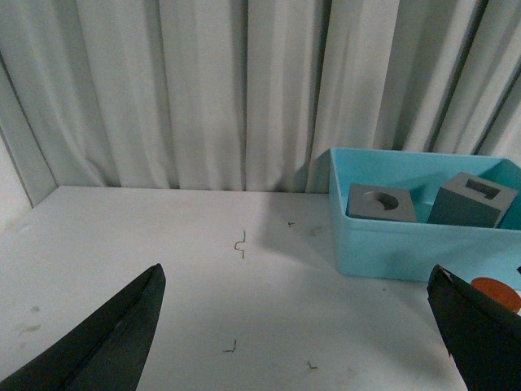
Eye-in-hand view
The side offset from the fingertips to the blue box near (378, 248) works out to 14.9 centimetres right.
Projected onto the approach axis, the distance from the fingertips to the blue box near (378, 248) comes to 26.2 centimetres.
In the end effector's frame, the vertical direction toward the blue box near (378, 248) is down.
